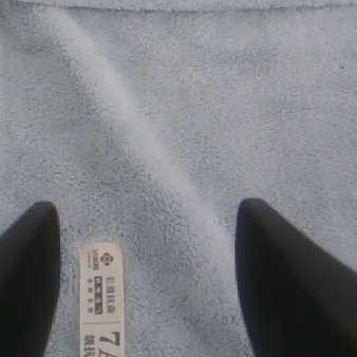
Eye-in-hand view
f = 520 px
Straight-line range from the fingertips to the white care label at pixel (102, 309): fourteen centimetres.
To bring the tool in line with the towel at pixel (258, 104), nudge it right.
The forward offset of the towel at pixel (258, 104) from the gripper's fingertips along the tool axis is fifteen centimetres.
